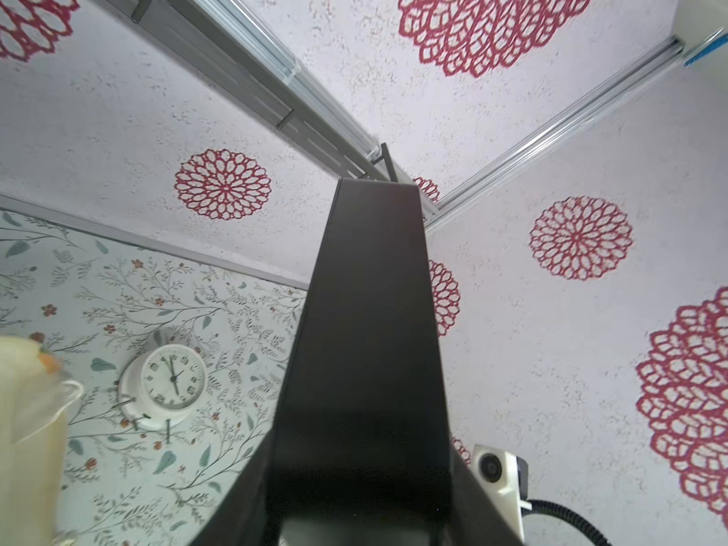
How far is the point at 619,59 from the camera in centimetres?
61.0

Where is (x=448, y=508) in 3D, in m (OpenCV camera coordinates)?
(0.020, 0.051, 0.072)

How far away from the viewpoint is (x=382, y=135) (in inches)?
22.59

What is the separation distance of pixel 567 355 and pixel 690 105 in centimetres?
50.3

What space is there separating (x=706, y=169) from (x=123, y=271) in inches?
41.20

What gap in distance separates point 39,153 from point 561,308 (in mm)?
919

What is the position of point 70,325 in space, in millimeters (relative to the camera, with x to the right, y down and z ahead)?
(-413, 68, 422)

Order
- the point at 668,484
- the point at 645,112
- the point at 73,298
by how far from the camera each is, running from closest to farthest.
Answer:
the point at 73,298
the point at 668,484
the point at 645,112

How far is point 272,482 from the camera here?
0.072 metres

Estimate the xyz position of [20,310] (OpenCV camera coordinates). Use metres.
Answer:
(-0.446, 0.046, 0.387)

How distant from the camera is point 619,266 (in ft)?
1.992

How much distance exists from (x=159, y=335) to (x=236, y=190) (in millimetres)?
272

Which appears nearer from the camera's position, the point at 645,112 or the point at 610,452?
the point at 610,452

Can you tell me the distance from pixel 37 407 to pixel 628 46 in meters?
0.963

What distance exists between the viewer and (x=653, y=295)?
57.1 cm

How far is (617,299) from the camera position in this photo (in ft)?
1.964

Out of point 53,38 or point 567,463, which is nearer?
point 53,38

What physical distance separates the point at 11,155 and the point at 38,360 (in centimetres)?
36.6

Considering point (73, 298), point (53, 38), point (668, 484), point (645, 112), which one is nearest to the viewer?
point (53, 38)

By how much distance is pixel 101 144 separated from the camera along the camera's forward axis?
1.398 ft

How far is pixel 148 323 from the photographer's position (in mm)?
504

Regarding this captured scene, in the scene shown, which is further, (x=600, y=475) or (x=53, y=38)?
(x=600, y=475)

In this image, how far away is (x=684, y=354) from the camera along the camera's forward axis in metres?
0.536
